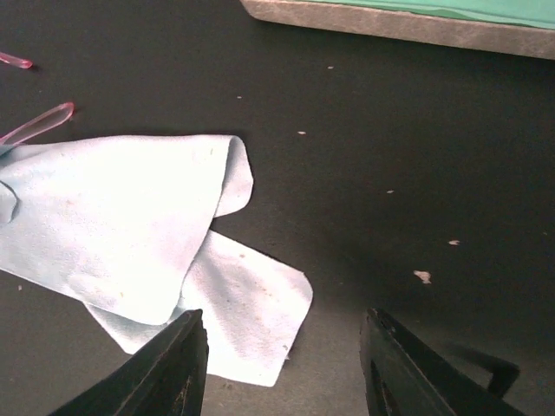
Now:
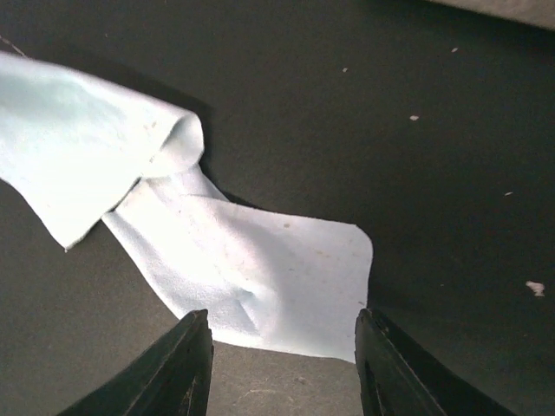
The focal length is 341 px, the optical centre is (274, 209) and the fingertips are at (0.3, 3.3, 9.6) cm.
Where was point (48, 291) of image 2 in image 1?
[6, 330]
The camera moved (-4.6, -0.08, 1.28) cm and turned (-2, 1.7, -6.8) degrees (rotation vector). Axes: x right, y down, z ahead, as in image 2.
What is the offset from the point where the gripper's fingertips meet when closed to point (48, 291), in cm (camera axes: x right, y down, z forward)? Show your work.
Match in image 1: (6, 330)
Lens distortion: small
Corrected for the turn = (6, 330) rotated by (2, -1.7, 6.8) degrees = (-20, 286)
Shift in x = -20 - 48 = -68 px
Pixels from centre = -20 - 274 = -294 px
Depth = (focal length · move right - pixels from centre · move ahead) / shift = (341 · (-4.6) - (-294) · 1.28) / (-68) = (-1568.6 - (-376.32)) / (-68) = -1192.28 / (-68) = 17.5 cm
Right of the camera ≈ -11.8 cm
Down from the camera ≈ 4.3 cm
Offset = (right, down, depth) - fingertips = (-11.8, 4.3, 17.5) - (0.3, 3.3, 9.6) = (-12.1, 1.0, 7.9) cm
If I closed now, would that point be between the fingertips? no
